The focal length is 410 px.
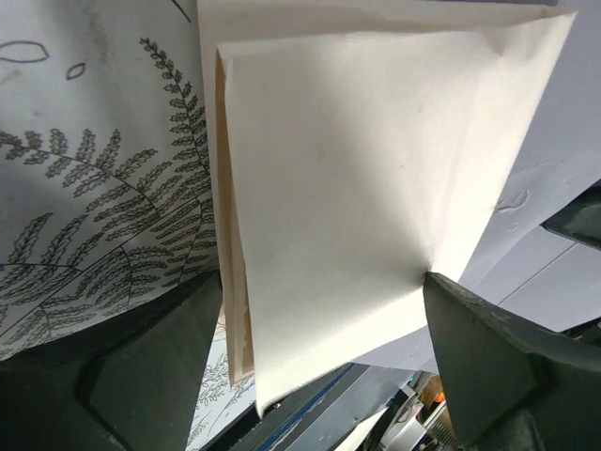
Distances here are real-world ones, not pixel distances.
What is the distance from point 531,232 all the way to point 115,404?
0.495 feet

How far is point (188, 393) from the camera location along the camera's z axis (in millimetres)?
118

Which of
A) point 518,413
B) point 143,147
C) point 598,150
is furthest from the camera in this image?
point 598,150

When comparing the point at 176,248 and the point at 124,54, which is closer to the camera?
the point at 124,54

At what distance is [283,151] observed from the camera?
9.7 cm

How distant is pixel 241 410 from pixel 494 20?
0.246 m

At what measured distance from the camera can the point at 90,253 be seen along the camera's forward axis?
4.33 inches

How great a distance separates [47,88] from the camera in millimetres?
81

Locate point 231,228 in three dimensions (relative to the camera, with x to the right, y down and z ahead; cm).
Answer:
(-1.8, 0.1, 10.9)

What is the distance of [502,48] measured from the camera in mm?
102

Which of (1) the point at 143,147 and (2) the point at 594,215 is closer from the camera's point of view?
(1) the point at 143,147

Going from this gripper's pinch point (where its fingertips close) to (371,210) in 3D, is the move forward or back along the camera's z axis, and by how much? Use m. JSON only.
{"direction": "back", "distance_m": 0.029}

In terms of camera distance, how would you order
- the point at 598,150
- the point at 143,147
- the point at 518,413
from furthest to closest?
the point at 598,150 > the point at 143,147 > the point at 518,413

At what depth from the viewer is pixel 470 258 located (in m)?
0.161

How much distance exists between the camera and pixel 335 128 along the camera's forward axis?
3.91 inches

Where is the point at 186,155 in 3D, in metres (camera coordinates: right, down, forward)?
(-0.031, -0.019, 0.112)

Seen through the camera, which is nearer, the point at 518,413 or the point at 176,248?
the point at 518,413

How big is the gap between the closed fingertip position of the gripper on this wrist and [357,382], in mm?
340

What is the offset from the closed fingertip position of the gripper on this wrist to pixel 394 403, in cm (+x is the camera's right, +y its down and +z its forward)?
(18.5, 34.1, 65.3)

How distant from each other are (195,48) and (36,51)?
3.2cm

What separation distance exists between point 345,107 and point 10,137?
7.0cm

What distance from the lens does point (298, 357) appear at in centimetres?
15.0

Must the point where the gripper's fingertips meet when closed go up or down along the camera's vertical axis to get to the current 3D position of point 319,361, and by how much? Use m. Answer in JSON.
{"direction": "down", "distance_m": 0.033}

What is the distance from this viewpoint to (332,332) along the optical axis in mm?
149

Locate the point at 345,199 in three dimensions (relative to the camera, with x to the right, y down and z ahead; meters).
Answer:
(0.013, -0.007, 0.113)

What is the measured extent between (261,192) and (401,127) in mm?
41
